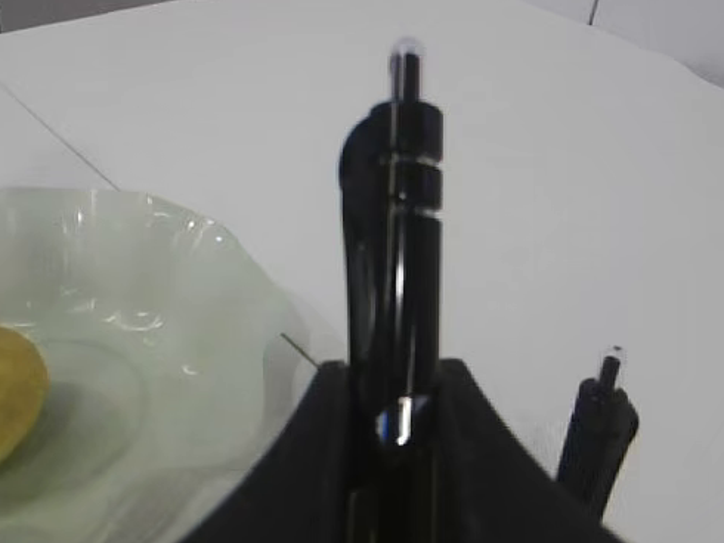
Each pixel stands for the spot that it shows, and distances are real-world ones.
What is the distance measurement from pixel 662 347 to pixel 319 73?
0.41 metres

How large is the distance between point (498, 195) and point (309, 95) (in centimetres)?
20.6

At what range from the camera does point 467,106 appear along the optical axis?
651 mm

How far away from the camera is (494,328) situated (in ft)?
1.40

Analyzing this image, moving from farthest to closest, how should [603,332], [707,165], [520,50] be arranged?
1. [520,50]
2. [707,165]
3. [603,332]

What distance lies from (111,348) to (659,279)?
0.34 m

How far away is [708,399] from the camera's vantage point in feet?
1.31

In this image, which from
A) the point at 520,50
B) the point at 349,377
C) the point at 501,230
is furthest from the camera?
the point at 520,50

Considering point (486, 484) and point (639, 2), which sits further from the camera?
point (639, 2)

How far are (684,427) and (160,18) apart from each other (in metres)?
0.62

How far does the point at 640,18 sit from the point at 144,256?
663 millimetres

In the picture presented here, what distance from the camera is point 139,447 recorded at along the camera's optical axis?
345 millimetres

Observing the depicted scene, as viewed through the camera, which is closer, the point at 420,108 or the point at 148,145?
the point at 420,108

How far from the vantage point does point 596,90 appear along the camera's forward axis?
70.2 centimetres

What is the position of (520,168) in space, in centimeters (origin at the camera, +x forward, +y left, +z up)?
(57.3, -12.7, 8.2)

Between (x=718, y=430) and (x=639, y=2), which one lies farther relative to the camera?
(x=639, y=2)

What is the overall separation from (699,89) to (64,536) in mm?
694

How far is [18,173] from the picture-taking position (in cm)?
51.1

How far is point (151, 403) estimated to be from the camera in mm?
365

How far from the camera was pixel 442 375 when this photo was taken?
4.26 inches

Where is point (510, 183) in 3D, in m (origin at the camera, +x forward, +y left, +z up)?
(0.554, -0.115, 0.068)

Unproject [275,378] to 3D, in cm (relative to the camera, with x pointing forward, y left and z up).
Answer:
(38.7, 4.5, -5.6)

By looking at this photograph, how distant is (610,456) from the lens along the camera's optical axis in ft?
0.60
